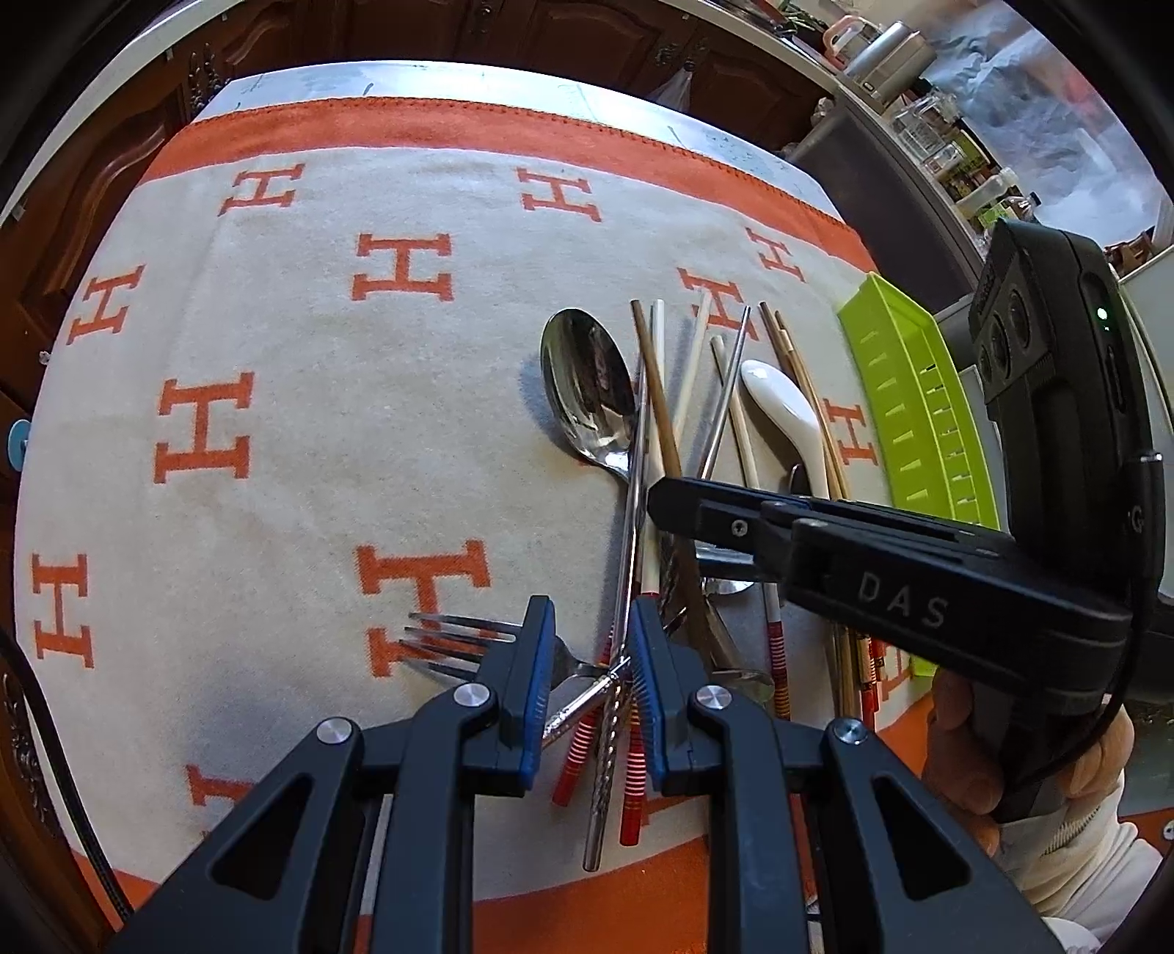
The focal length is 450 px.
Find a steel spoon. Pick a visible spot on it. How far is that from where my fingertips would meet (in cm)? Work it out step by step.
Where the fingertips would meet: pixel (583, 615), depth ≈ 13.1 cm
Steel spoon: pixel (588, 388), depth ≈ 17.4 cm
Ahead = object depth − fingertip depth = 17.4 − 13.1 = 4.3 cm
Right of the fingertips ≈ 0.2 cm
Down from the fingertips ≈ -7.8 cm
Straight-line distance = √(ahead² + right² + down²) = √(4.3² + 0.2² + (-7.8)²) = 8.9 cm
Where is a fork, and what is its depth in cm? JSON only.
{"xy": [570, 664], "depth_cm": 14.5}
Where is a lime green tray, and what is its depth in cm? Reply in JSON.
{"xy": [918, 410], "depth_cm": 24.0}
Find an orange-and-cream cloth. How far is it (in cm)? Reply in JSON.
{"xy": [294, 454], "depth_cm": 14.3}
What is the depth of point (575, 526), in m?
0.176
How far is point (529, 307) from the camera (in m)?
0.196
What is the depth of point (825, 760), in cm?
6.3
